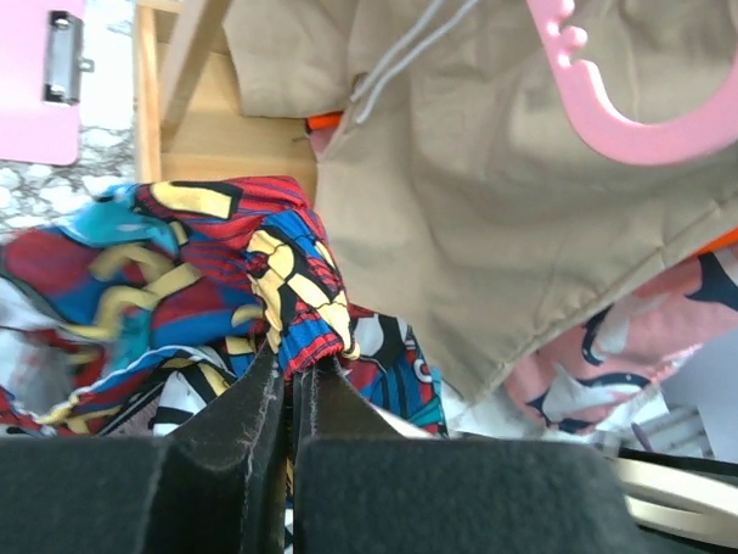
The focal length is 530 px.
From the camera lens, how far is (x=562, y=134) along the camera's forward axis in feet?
1.216

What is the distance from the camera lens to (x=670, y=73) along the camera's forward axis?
327mm

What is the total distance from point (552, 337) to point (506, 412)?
176 mm

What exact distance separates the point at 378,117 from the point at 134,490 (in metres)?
0.496

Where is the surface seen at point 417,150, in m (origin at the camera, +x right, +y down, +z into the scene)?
(0.043, -0.115, 0.483)

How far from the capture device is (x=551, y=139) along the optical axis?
376 millimetres

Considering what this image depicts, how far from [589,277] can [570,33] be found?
26.3cm

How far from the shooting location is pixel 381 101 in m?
0.484

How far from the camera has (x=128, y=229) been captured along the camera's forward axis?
160 mm

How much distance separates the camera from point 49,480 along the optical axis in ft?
0.099

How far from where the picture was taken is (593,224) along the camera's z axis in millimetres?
422

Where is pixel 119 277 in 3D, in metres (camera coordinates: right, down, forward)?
(-0.085, 0.000, 0.172)

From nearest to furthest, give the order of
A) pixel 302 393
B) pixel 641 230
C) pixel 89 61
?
pixel 302 393 < pixel 641 230 < pixel 89 61

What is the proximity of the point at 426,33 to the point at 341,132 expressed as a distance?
0.434 ft

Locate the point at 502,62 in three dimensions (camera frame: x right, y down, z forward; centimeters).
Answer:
(9.9, -16.0, 40.0)

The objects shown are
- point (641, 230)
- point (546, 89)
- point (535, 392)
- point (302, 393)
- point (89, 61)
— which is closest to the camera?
point (302, 393)

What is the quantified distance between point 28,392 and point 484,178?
0.350m

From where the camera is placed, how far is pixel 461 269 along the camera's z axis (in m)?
0.549

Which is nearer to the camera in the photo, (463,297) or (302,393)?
(302,393)

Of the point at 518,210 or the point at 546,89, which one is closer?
the point at 546,89

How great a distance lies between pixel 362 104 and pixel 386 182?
8.7 centimetres

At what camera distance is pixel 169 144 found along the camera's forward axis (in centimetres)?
48.6
